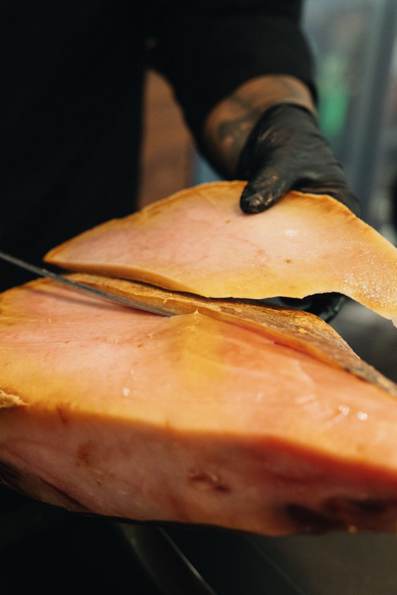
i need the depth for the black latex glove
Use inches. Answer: 19.3 inches
